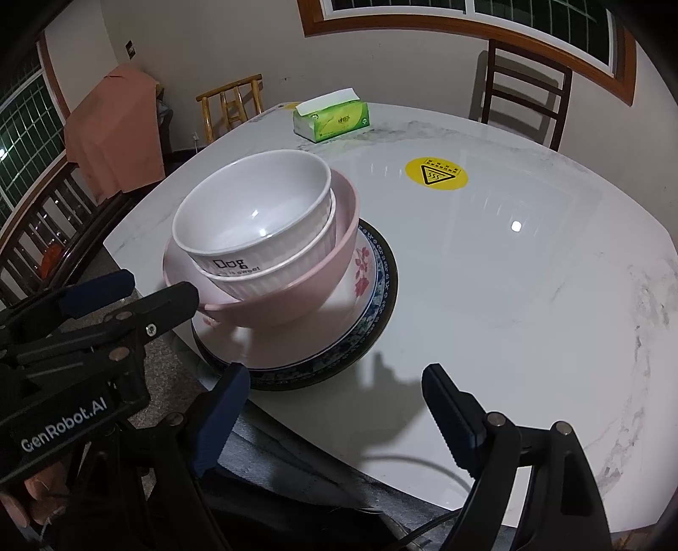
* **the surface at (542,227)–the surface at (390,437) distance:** 32 cm
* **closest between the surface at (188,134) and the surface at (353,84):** The surface at (353,84)
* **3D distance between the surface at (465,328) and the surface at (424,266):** 8 cm
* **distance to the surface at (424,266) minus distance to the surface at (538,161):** -10 cm
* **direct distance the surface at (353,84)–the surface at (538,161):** 101 cm
